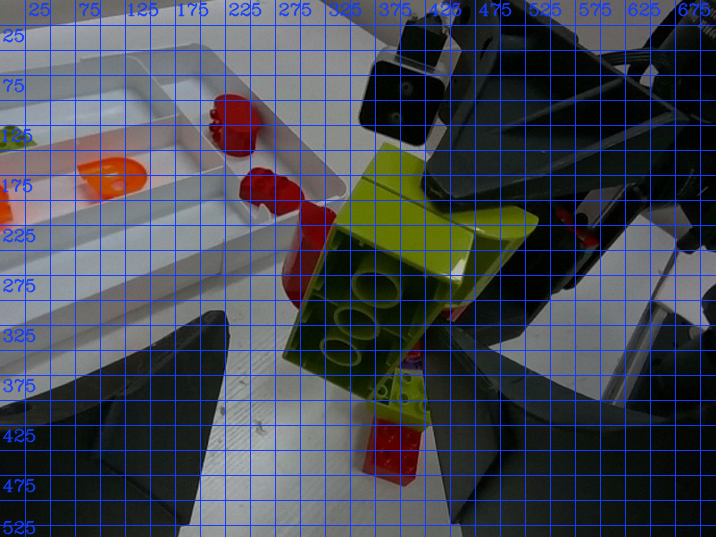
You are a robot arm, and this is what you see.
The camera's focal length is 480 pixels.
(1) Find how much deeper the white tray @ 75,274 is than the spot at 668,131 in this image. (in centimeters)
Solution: ~21.5 centimetres
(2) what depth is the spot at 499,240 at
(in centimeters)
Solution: ~12.0 centimetres
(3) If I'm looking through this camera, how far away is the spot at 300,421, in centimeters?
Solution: ~33.3 centimetres
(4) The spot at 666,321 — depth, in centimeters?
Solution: ~50.2 centimetres
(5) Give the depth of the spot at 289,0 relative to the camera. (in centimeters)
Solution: ~75.3 centimetres
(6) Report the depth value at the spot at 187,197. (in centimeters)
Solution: ~41.4 centimetres
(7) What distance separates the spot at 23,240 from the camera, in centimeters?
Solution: ~33.5 centimetres
